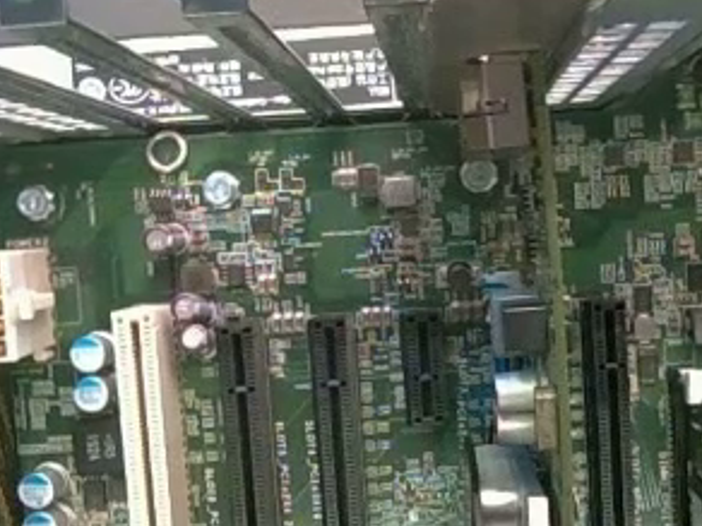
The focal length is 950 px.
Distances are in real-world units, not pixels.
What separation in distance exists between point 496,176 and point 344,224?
0.036 metres

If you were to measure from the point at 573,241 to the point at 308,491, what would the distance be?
84 mm

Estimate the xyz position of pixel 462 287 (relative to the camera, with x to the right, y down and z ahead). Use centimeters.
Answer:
(2.6, 0.6, 21.5)

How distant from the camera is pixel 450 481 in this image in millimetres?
217

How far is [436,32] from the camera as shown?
0.405 feet

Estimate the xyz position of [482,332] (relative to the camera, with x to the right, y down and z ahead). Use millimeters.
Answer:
(30, 16, 215)

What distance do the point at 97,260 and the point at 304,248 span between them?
1.85 inches

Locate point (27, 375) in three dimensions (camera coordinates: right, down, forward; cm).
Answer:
(-7.3, 2.6, 22.6)

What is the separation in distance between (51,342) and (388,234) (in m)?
0.079

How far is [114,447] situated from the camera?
22.3 cm

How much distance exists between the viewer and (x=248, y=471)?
0.727 ft

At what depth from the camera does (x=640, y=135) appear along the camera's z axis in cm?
21.0

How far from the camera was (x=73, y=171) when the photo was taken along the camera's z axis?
0.733 ft

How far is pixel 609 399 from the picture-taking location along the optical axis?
0.686 feet

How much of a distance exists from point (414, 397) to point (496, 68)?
0.093 metres

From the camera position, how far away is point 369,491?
21.9 centimetres

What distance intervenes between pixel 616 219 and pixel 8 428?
146mm

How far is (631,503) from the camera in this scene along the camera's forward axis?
0.209m
